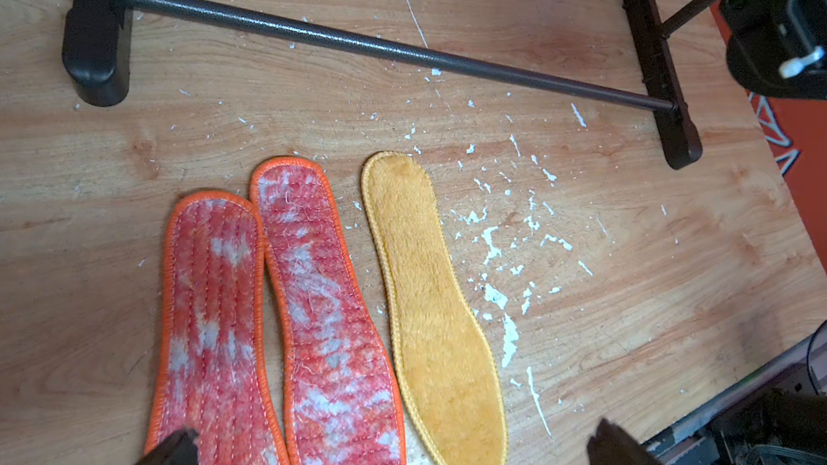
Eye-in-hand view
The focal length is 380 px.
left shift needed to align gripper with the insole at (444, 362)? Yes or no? no
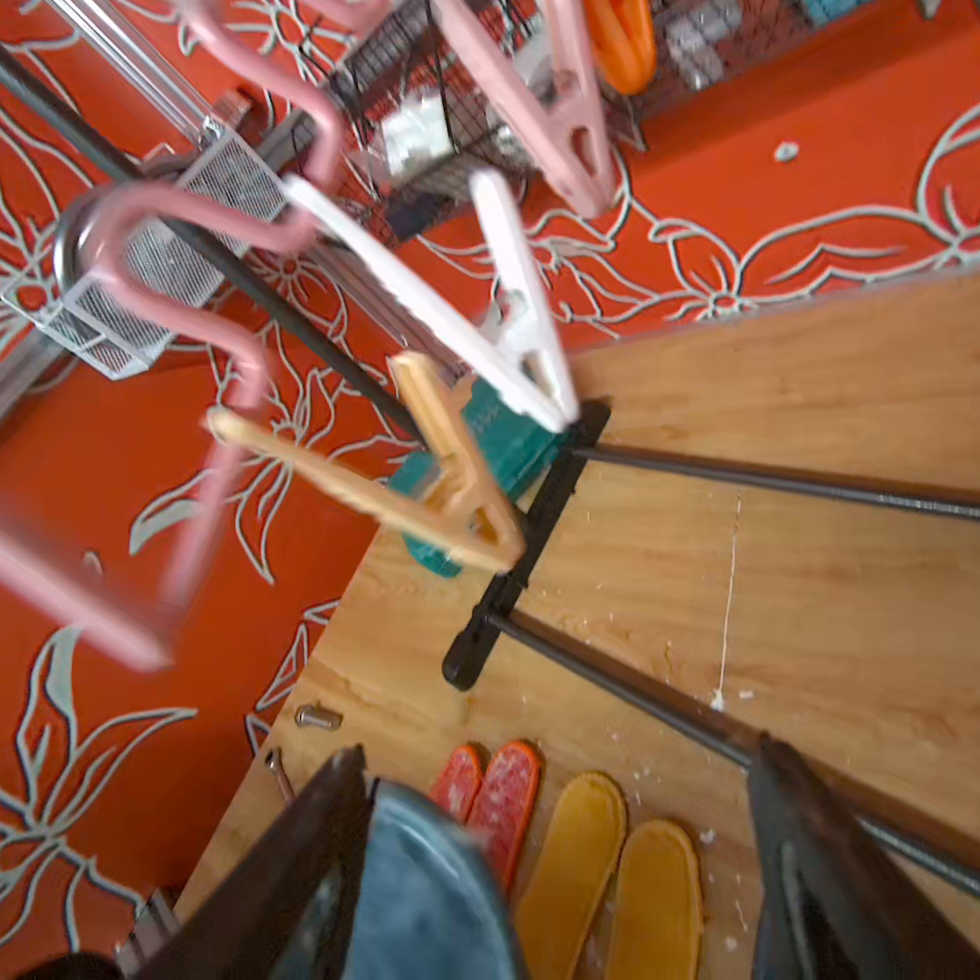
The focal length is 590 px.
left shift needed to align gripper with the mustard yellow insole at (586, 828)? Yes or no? no
